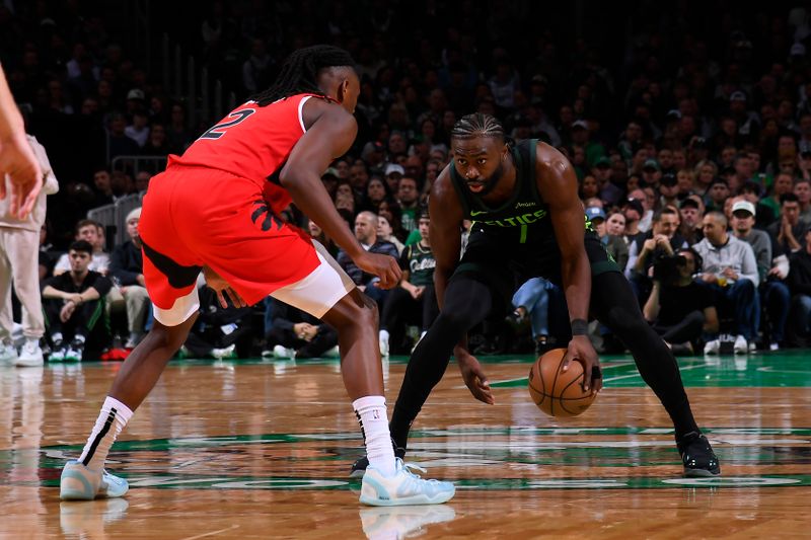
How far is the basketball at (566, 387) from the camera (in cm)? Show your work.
Edge pixels: (543, 354), (575, 416)
True span parallel to the image plane ~ 25.1 cm
Span in the image = sqrt((575 - 543)**2 + (416 - 354)**2) = 70 px
Focal length ~ 2260 px
Depth = focal length * true span / span in the image = 2260 * 25.1 / 70 = 810.4 cm
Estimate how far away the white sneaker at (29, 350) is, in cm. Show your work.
Edge pixels: (29, 337), (29, 366)
True span parallel to the image plane ~ 23.9 cm
Span in the image = 366 - 337 = 29 px
Depth = focal length * true span / span in the image = 2260 * 23.9 / 29 = 1862.6 cm
